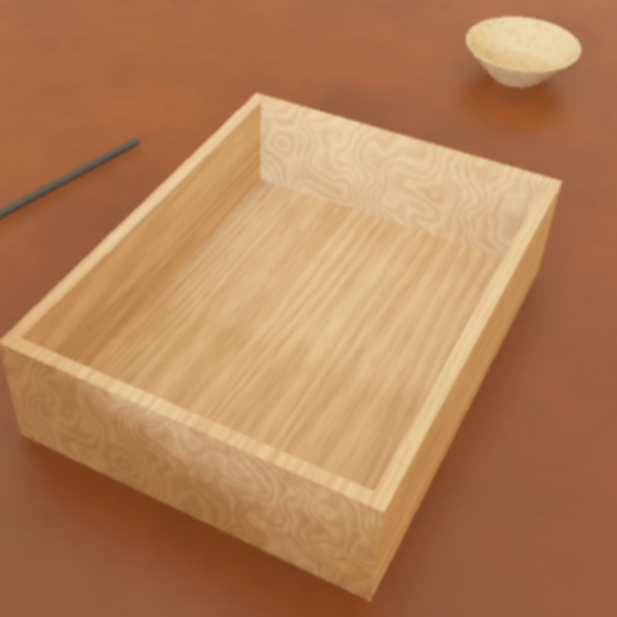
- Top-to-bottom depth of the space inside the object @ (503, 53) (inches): 0.7
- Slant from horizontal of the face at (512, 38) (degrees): 48
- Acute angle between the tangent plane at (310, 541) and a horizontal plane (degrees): 90
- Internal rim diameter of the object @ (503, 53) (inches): 3.1
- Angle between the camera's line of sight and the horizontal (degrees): 43
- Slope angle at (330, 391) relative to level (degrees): 0
